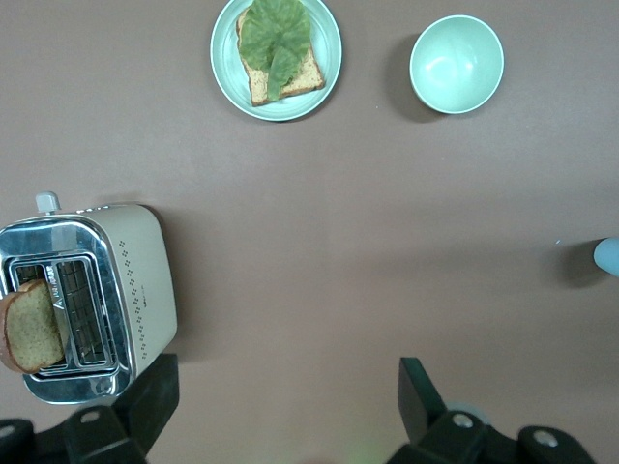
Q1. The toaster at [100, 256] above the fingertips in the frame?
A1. yes

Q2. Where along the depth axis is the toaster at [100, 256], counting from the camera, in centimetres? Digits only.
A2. 46.1

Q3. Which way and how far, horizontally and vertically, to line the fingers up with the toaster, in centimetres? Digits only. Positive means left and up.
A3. [+25.4, +1.1]

